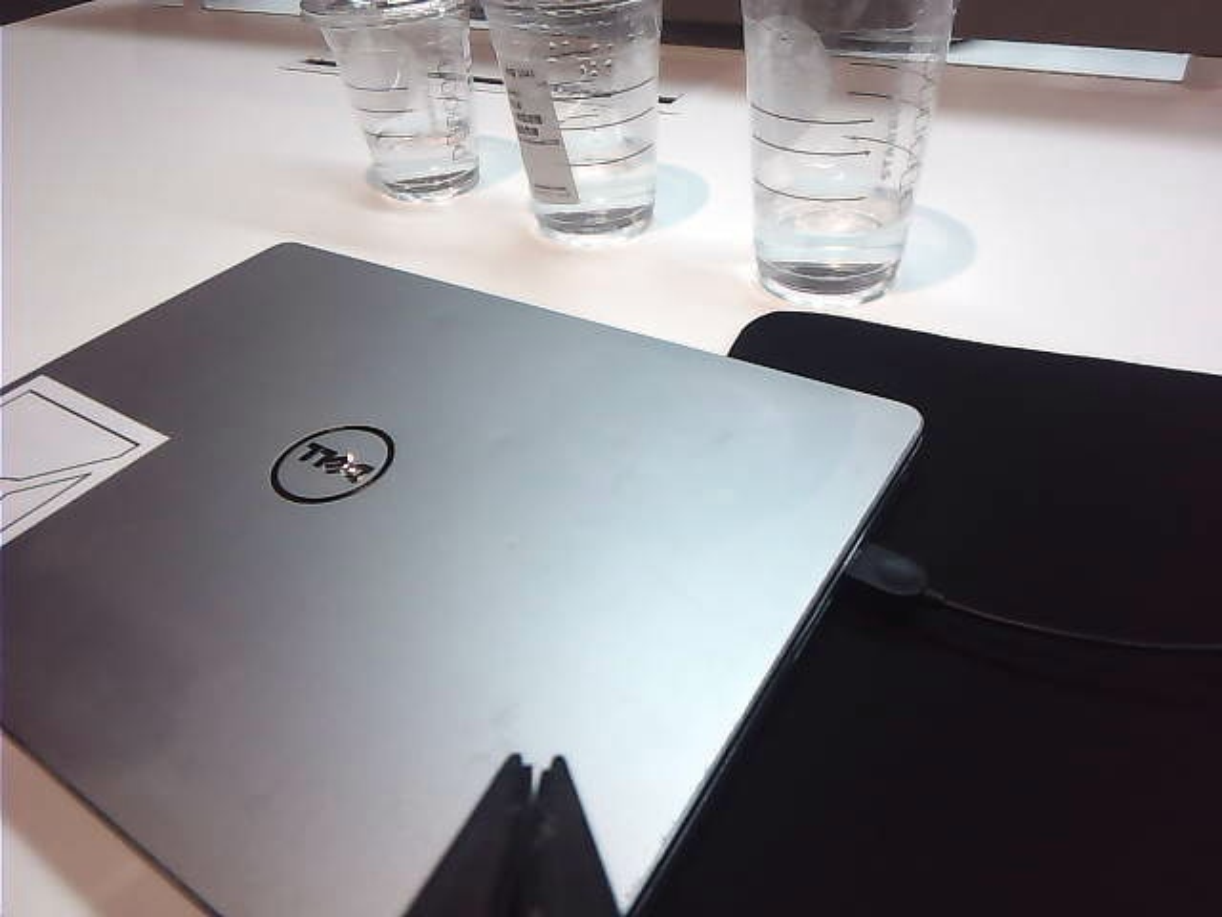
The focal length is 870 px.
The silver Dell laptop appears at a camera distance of 258 millimetres.
